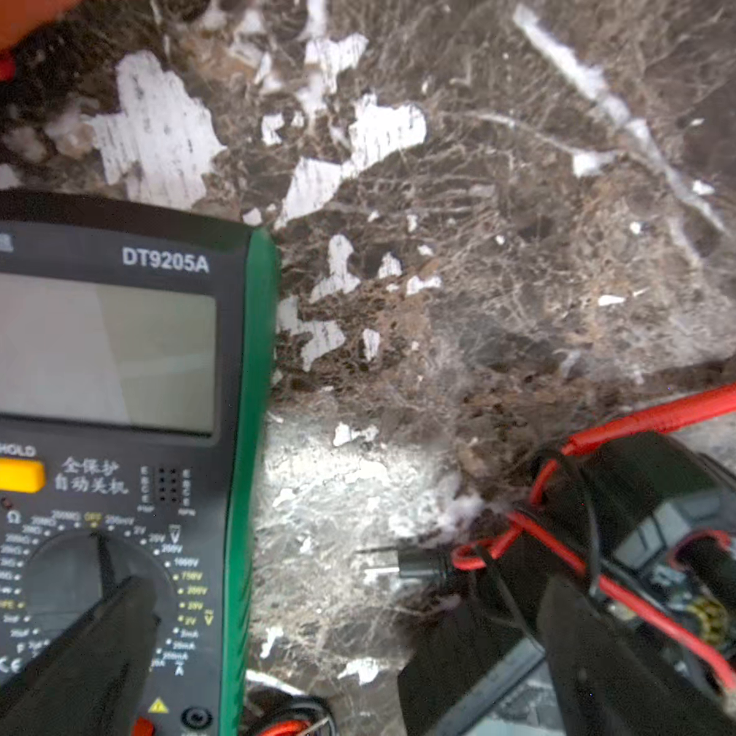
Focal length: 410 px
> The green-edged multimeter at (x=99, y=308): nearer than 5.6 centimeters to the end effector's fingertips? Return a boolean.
false
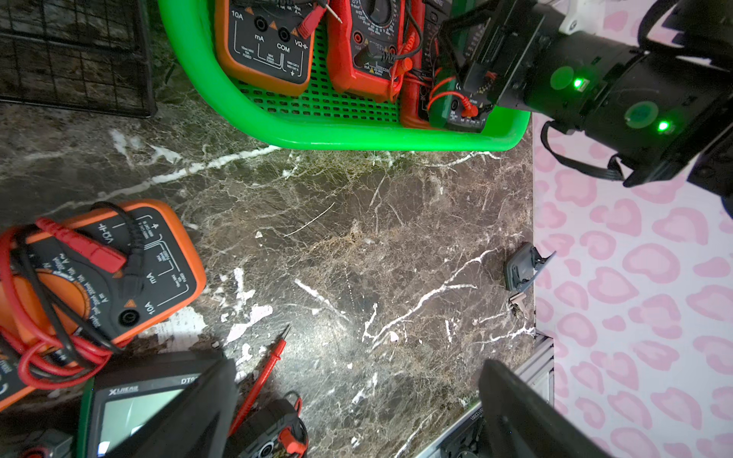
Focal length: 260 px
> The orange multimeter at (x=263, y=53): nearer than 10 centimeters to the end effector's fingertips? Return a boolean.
false
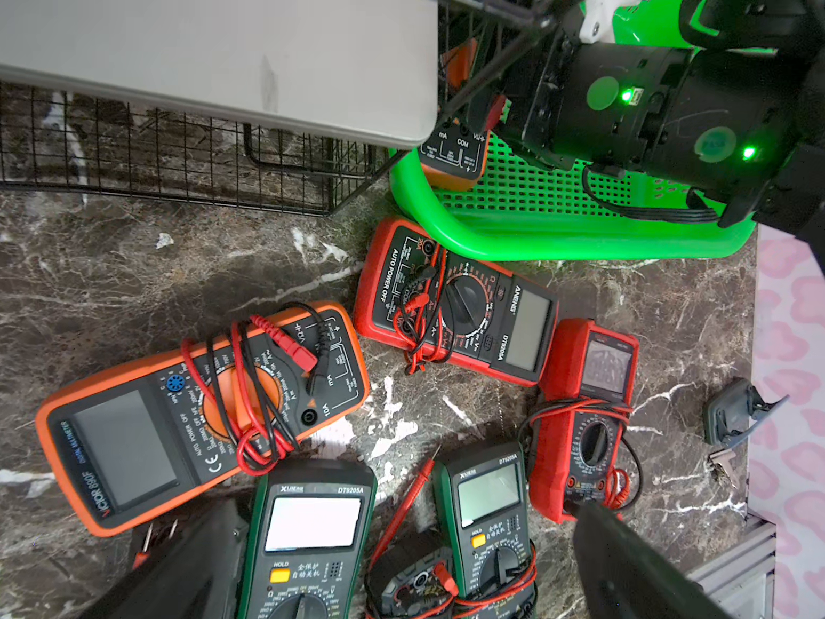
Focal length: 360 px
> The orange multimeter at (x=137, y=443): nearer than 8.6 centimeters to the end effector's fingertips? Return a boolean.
false
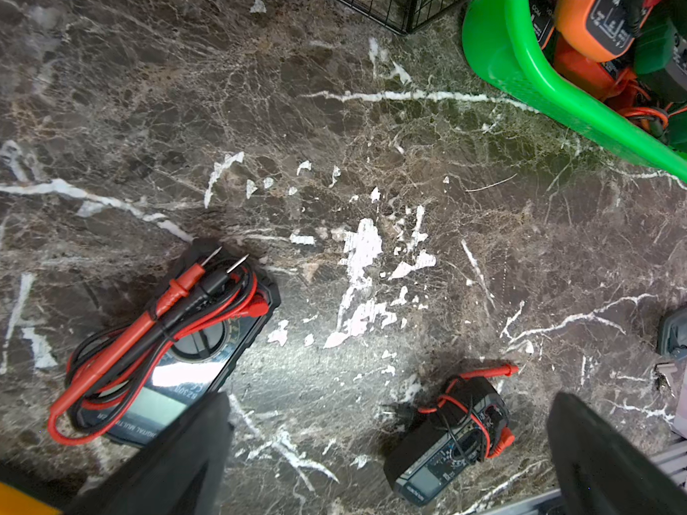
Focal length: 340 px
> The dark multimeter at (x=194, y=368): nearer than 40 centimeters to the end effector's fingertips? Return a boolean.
true
